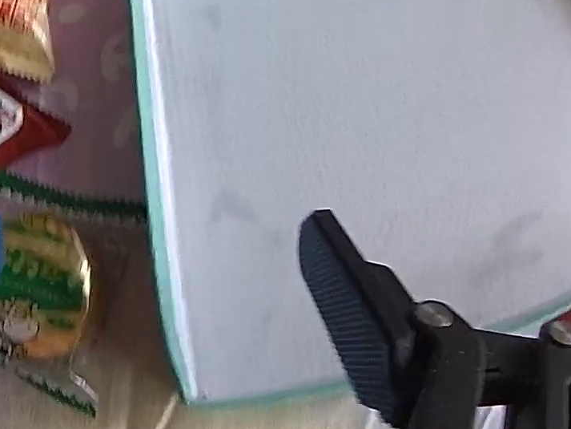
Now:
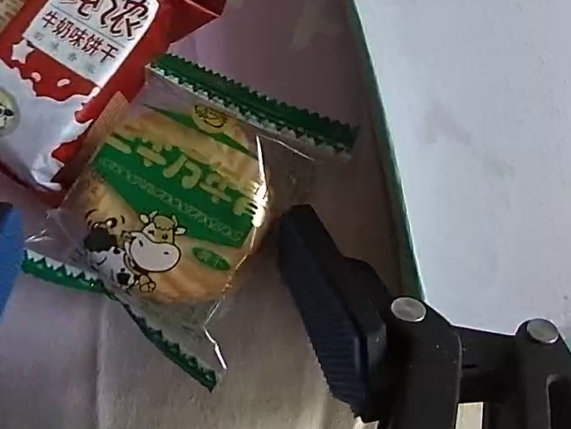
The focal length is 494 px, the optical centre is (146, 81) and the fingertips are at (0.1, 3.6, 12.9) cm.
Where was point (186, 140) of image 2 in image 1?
[22, 242]
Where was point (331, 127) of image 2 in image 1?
[137, 209]
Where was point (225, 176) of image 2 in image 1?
[55, 263]
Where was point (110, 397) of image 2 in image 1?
out of view
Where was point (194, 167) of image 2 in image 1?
[32, 261]
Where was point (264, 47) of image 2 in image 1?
[90, 147]
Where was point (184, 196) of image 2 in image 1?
[30, 283]
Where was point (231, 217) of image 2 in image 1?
[67, 291]
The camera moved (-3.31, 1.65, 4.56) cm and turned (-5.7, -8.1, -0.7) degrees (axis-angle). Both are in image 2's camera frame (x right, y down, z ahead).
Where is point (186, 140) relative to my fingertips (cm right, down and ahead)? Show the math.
In image 1: (22, 242)
Lens distortion: too large to triangulate
Depth by eye ≈ 12.3 cm
Right of the camera = (x - centre x) · depth / focal length = (186 - 146) · 12.3 / 494 = 1.0 cm
Down from the camera = (y - centre y) · depth / focal length = (140 - 81) · 12.3 / 494 = 1.5 cm
From the fingertips = (right, down, depth) - fingertips = (1.0, 1.5, 12.3) - (0.1, 3.6, 12.9) = (0.9, -2.1, -0.6) cm
Between the fingers? no
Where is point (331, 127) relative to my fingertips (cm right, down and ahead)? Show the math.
In image 1: (137, 209)
Lens distortion: too large to triangulate
Depth by eye ≈ 12.2 cm
Right of the camera ≈ 4.8 cm
Down from the camera ≈ 1.2 cm
From the fingertips = (right, down, depth) - fingertips = (4.8, 1.2, 12.2) - (0.1, 3.6, 12.9) = (4.7, -2.4, -0.7) cm
Between the fingers? no
